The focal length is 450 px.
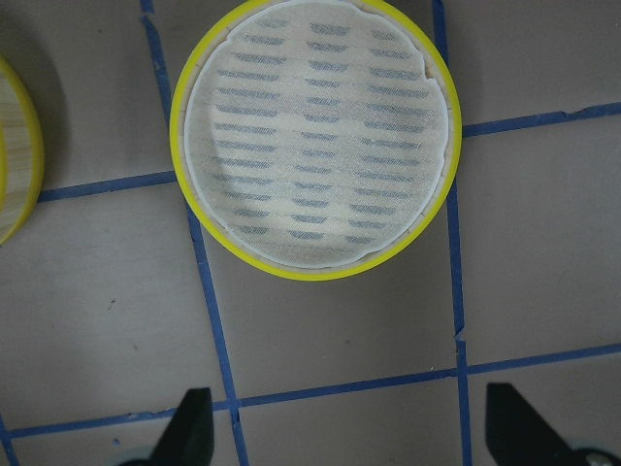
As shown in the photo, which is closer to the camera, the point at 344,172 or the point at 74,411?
the point at 344,172

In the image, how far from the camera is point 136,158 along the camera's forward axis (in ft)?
1.324

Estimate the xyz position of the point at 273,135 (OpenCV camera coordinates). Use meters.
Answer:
(-0.033, -0.081, 0.374)

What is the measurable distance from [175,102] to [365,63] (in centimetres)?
15.2

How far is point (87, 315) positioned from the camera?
17.33 inches

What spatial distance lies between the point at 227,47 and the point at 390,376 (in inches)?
13.57

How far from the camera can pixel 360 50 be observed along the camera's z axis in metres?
0.358

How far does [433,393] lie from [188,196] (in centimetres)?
31.7

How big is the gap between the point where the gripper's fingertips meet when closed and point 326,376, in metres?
0.315

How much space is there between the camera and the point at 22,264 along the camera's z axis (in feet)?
1.397

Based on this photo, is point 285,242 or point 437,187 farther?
point 285,242

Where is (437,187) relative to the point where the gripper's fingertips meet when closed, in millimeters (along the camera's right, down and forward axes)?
(89, -94, 207)

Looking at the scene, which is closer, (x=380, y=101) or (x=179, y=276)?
(x=380, y=101)

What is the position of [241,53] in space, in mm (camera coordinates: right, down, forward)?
(-56, -141, 356)

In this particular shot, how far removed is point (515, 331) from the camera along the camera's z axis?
1.485 feet

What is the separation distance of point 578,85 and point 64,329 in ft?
1.734

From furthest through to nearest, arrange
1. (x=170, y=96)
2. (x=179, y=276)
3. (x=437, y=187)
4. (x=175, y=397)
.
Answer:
(x=175, y=397)
(x=179, y=276)
(x=170, y=96)
(x=437, y=187)

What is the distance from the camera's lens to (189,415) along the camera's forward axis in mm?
127

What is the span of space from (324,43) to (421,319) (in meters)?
0.272

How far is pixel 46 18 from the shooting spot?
14.62 inches

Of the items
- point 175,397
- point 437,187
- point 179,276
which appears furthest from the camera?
point 175,397

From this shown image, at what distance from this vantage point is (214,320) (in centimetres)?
44.5

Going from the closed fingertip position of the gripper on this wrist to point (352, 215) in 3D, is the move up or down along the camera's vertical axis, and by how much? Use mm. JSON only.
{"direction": "up", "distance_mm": 73}

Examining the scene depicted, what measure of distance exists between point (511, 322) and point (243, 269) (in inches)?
10.69

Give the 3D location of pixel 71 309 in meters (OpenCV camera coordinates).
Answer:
(-0.235, 0.074, 0.438)

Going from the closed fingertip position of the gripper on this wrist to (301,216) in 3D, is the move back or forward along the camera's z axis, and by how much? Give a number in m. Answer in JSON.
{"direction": "forward", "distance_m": 0.233}

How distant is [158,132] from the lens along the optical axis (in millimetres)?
398
